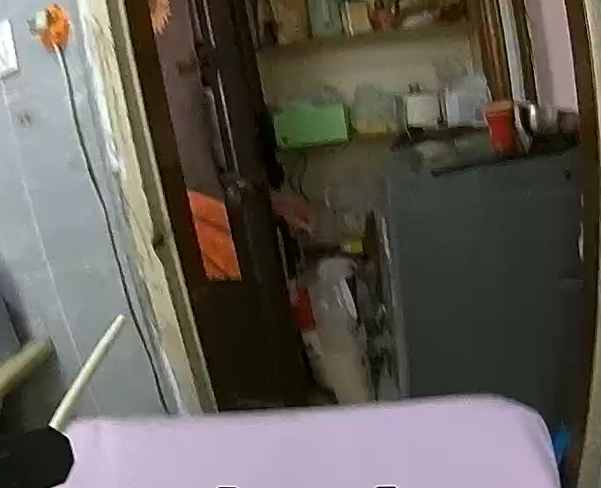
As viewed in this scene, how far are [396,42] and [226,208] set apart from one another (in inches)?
37.12

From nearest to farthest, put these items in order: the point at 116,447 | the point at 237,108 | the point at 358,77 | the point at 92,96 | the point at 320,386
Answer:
the point at 116,447, the point at 92,96, the point at 237,108, the point at 320,386, the point at 358,77

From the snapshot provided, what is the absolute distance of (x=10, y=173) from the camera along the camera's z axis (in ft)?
2.637

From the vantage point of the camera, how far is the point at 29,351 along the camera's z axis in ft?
2.751

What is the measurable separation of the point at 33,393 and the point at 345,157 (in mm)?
1423

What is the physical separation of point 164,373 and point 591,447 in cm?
77.5

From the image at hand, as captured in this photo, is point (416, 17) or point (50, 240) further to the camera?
point (416, 17)

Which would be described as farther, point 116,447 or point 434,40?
point 434,40

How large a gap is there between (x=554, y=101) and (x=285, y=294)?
1.024m

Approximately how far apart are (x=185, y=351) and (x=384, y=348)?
1045 millimetres

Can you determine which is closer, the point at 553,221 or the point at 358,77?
the point at 553,221

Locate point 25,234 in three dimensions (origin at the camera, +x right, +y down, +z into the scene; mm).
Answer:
(-457, -34, 831)

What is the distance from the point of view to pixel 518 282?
3.651 ft

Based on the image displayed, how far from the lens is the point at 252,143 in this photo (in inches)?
62.60

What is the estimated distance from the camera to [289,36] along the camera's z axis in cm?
191.4

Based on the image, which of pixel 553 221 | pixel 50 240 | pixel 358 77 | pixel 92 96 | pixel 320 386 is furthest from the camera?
pixel 358 77

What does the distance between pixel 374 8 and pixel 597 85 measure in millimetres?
1375

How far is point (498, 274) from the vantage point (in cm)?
111.3

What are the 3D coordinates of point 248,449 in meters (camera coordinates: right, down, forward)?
(-0.049, 0.193, 0.483)

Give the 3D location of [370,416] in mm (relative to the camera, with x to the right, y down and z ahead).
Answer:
(68, 164, 500)

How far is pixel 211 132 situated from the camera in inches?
62.27

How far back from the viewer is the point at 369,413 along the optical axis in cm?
50.4

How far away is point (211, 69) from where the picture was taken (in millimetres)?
1520
